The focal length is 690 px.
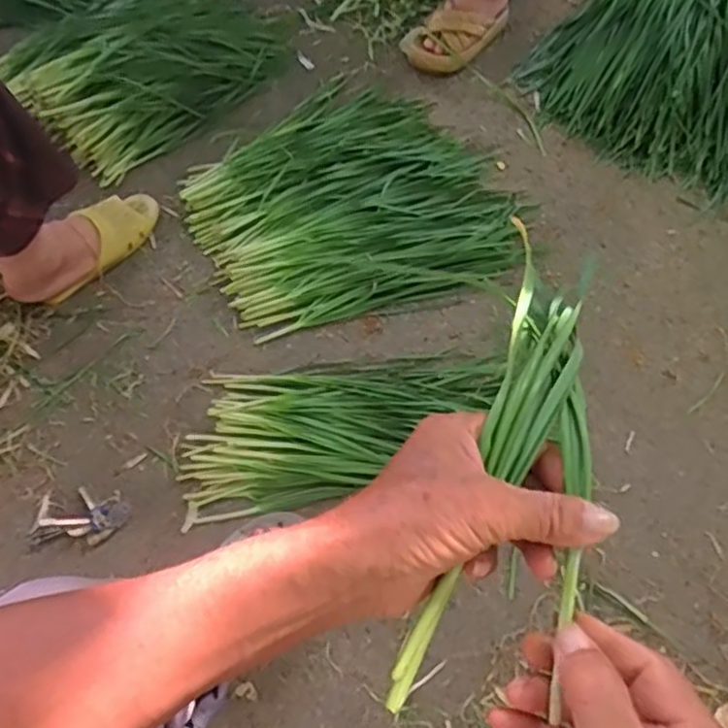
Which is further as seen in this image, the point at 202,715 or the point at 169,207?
the point at 169,207

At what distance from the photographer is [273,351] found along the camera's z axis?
3.279 feet

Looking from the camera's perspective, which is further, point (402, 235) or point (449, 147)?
point (449, 147)

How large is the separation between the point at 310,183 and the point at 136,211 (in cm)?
27.9

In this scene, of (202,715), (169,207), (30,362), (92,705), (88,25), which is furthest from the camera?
(88,25)

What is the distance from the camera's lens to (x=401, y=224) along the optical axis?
1.07m

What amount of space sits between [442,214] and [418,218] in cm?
4.2

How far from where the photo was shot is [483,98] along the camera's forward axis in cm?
124.2

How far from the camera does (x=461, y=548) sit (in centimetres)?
30.9

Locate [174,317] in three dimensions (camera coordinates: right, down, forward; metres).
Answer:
(-0.283, -0.069, 1.021)

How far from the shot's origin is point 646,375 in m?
0.99

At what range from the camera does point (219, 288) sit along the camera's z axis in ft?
3.37

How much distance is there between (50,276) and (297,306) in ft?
1.18

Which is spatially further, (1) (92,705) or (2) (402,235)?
(2) (402,235)

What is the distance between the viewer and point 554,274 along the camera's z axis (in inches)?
41.72

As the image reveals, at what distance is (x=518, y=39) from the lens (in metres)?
1.30

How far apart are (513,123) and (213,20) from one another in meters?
0.58

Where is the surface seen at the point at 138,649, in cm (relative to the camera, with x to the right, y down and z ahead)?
(-9.8, 12.4, 29.7)

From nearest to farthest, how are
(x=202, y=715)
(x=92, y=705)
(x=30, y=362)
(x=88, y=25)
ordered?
(x=92, y=705) → (x=202, y=715) → (x=30, y=362) → (x=88, y=25)

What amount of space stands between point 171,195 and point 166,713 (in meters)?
0.97

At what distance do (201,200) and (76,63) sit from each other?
314mm

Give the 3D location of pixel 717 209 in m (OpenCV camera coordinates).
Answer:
(0.582, -0.255, 1.127)

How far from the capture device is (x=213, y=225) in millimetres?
1083
